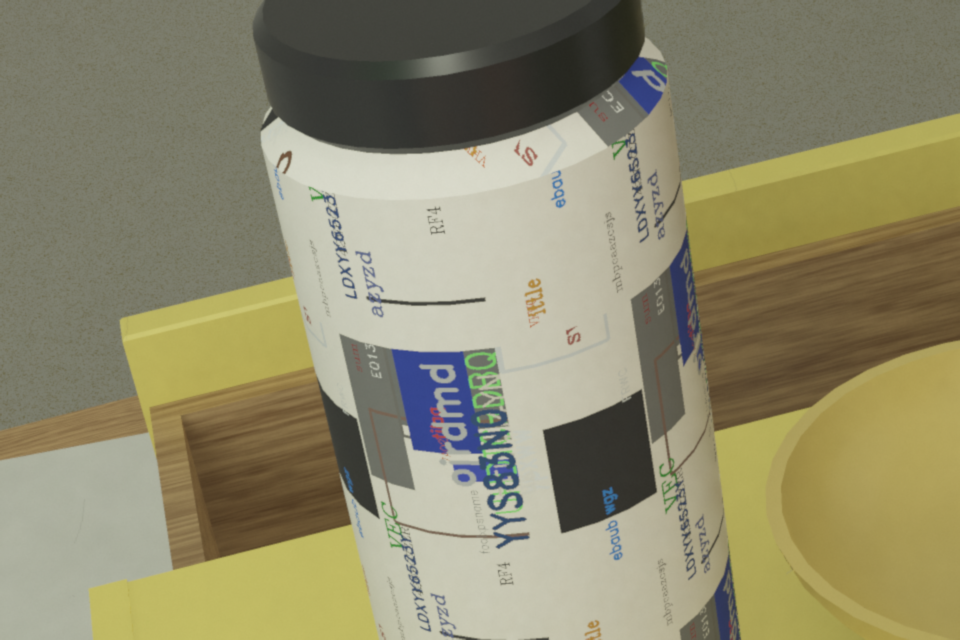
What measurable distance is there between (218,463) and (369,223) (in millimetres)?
291

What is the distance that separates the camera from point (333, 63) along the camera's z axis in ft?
1.05

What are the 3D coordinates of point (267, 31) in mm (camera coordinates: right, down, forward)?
(-32, -43, 333)

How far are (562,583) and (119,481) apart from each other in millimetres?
678

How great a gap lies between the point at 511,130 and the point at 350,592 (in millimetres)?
171

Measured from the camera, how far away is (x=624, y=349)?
34.3 cm

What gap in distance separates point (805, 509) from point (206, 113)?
9.307 ft

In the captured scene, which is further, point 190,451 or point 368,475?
point 190,451

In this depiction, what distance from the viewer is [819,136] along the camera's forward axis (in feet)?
9.37

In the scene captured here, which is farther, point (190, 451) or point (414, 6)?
point (190, 451)

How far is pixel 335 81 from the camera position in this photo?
1.047ft

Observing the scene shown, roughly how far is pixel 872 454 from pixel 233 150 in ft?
8.82

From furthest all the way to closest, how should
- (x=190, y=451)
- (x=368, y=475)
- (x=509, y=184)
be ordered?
(x=190, y=451), (x=368, y=475), (x=509, y=184)

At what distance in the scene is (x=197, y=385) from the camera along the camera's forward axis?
1.981 ft

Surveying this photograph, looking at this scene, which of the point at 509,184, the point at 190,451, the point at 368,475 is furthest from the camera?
the point at 190,451

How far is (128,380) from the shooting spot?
8.586ft

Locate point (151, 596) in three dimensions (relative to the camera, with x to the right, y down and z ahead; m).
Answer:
(-0.070, 0.059, 0.476)

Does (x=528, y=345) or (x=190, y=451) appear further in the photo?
(x=190, y=451)

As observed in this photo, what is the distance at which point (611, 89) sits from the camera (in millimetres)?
332

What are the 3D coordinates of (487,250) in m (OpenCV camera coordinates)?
(0.001, -0.010, 0.326)

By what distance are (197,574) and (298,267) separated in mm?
149

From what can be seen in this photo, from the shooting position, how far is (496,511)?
0.35m

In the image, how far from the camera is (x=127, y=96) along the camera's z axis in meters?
3.31
